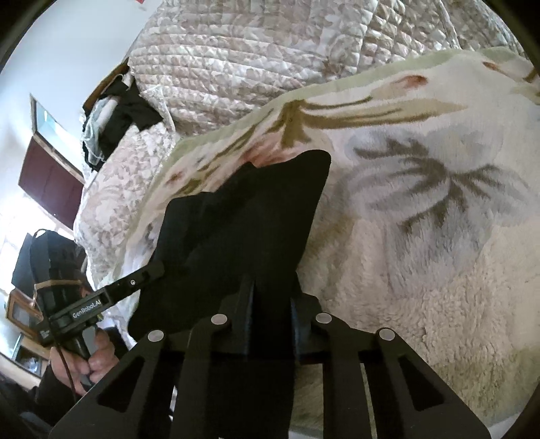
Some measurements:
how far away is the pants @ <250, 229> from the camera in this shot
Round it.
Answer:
15 cm
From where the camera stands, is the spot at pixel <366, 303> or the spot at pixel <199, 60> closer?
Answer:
The spot at pixel <366, 303>
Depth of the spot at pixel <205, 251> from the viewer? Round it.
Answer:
17 cm
